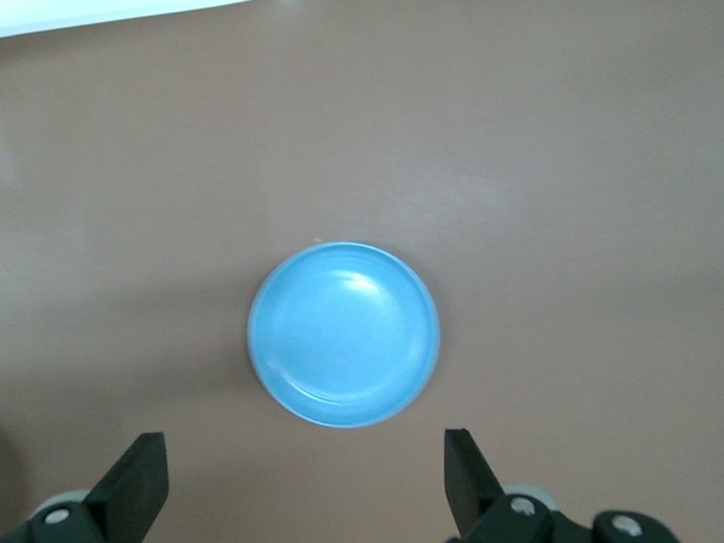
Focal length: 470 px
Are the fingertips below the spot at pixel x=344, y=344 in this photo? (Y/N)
Y

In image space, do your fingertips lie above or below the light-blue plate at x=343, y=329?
below

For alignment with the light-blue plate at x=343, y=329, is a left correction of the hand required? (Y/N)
N

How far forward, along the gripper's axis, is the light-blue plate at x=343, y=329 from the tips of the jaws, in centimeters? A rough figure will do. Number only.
35

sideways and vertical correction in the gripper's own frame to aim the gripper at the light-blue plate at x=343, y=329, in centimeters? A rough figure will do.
2 to the right, 5 down

